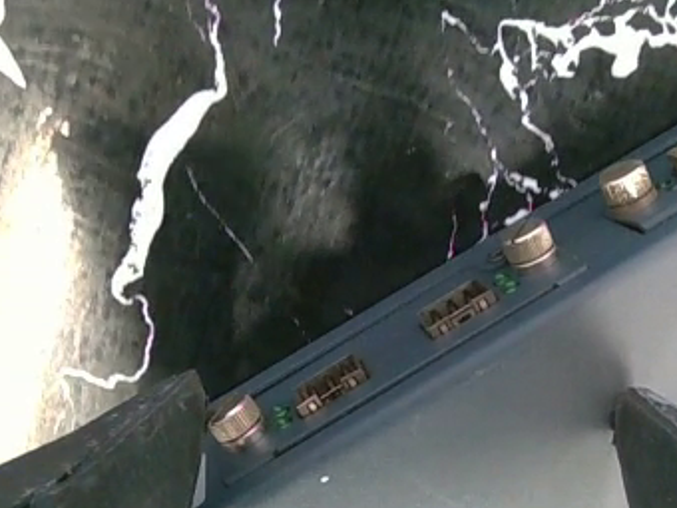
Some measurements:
shallower of point 530,341 and point 460,232 ... Point 530,341
point 341,493 or point 321,108 nearer camera ... Point 341,493
point 303,407 z-depth ... 152 mm
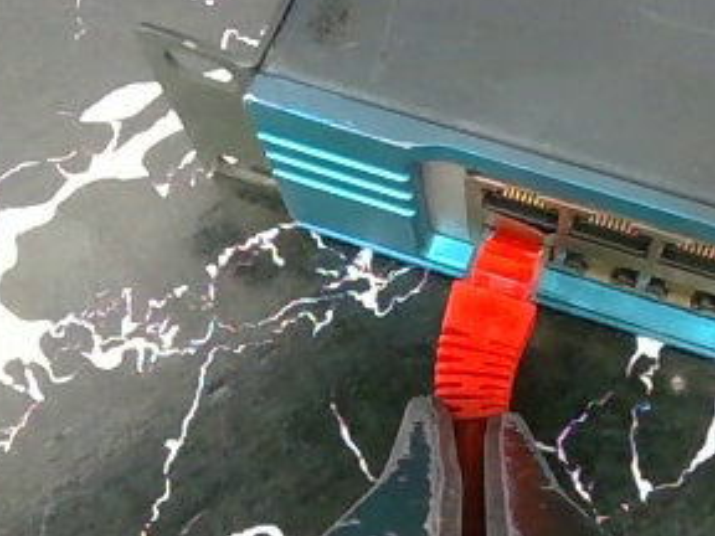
shallower of point 351,467 and point 621,187 ... Point 621,187
point 679,187 or point 3,388 nearer camera ... Point 679,187
point 552,308 z-depth ... 166 mm
